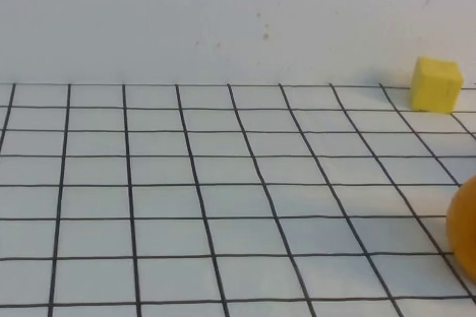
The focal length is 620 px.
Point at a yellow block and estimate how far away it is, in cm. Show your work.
Position in the image: (436, 82)
Endpoints: (432, 111), (441, 61)
Span in the image = √((441 − 432)² + (111 − 61)²) = 51 px
Actual span ≈ 4.8 cm
Depth = focal length × actual span ÷ span in the image = 620 × 4.8 ÷ 51 = 58.4 cm
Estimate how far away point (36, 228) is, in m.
0.414
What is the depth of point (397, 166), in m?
0.498
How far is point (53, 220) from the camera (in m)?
0.421
